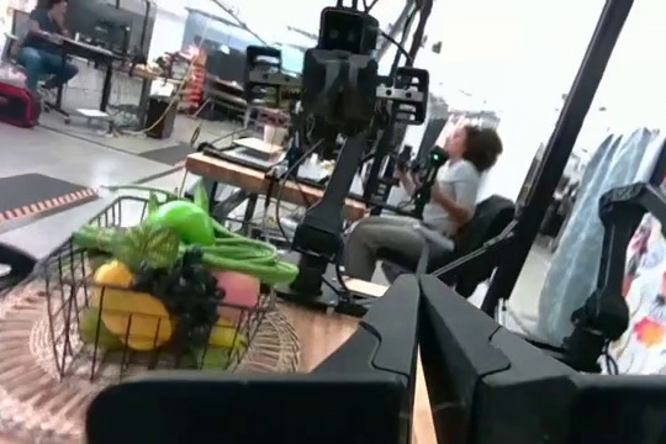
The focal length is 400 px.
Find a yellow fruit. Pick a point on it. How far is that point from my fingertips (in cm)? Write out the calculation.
Where the fingertips would meet: at (424, 295), depth ≈ 11.0 cm
Yellow fruit: at (133, 312), depth ≈ 40.2 cm
Ahead = object depth − fingertip depth = 40.2 − 11.0 = 29.2 cm
Right of the fingertips ≈ -26.7 cm
Down from the fingertips ≈ 7.0 cm
Total distance = √(ahead² + right² + down²) = √(29.2² + (-26.7)² + 7.0²) = 40.2 cm
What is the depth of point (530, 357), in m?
0.063
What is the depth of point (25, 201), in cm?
251.0
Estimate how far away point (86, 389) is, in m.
0.402
